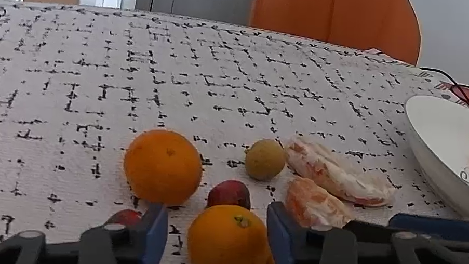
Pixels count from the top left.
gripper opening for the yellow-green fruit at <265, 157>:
0.028 m
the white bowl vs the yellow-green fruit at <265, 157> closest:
the yellow-green fruit
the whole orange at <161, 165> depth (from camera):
0.193 m
